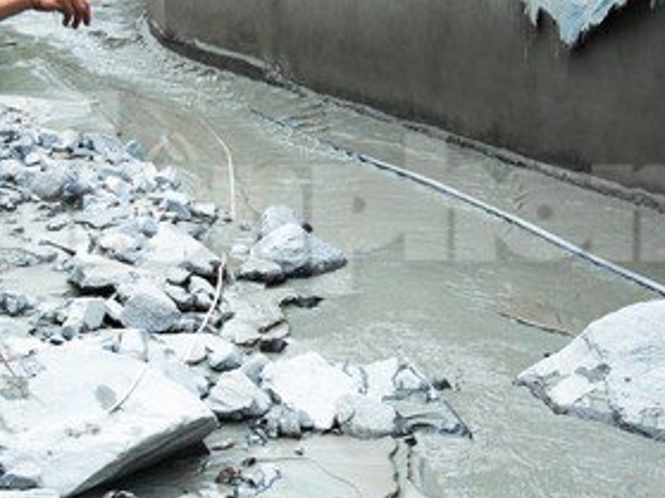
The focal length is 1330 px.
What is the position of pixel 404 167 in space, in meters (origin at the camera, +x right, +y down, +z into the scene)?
(0.54, -0.61, 9.97)

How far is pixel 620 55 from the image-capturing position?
343 inches

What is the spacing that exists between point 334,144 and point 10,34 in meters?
8.27

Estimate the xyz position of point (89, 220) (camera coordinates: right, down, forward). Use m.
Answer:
(-1.44, -0.17, 7.88)

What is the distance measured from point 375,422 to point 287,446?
392mm

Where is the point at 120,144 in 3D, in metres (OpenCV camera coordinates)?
(-1.65, -0.82, 10.34)

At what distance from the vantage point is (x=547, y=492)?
4.88 meters

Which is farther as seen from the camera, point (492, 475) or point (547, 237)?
point (547, 237)

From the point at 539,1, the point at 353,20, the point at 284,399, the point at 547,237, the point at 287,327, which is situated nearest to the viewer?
the point at 284,399

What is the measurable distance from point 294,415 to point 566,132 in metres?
4.83

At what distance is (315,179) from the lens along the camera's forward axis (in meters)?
9.69

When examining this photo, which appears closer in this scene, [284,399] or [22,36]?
[284,399]

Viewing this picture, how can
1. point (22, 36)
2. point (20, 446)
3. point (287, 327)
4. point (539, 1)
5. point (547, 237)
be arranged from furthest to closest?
point (22, 36) > point (539, 1) > point (547, 237) > point (287, 327) > point (20, 446)

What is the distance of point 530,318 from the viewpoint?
674 centimetres

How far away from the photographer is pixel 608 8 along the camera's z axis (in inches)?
339

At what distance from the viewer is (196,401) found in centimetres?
467

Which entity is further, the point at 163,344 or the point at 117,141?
the point at 117,141

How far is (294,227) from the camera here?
7.50 m

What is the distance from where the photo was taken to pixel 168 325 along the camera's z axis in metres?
6.05

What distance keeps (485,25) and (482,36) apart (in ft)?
0.31

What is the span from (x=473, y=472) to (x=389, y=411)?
45cm

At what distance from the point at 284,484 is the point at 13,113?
800cm

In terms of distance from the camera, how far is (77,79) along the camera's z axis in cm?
1429
